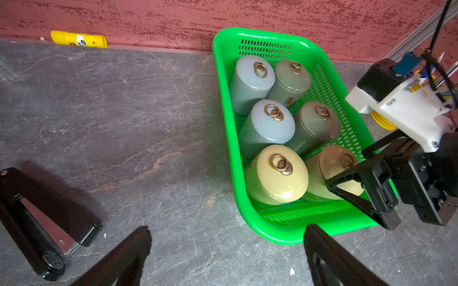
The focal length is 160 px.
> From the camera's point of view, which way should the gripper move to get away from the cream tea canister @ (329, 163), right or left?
Left
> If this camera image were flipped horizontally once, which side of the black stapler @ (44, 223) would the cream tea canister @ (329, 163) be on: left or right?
Left
